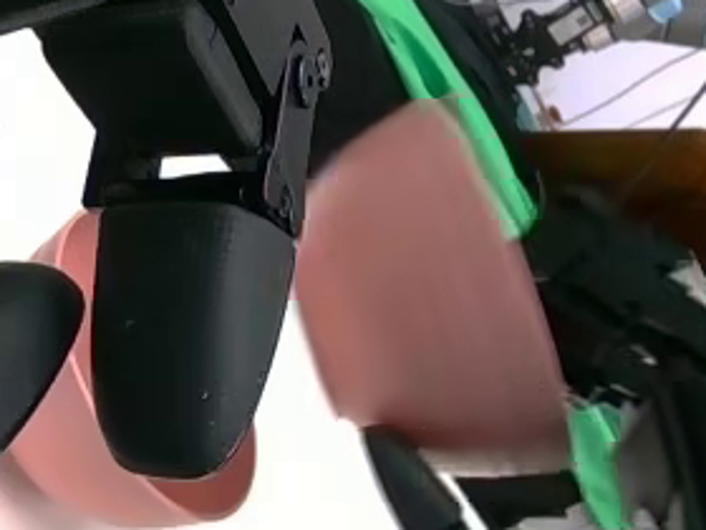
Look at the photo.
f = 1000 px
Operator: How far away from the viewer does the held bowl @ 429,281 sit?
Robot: 10.7 inches
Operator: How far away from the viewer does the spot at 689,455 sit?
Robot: 10.2 inches
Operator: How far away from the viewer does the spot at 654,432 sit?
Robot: 10.5 inches
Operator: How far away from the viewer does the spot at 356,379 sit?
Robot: 11.3 inches
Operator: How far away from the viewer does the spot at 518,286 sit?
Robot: 10.4 inches
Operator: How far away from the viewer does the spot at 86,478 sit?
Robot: 12.1 inches
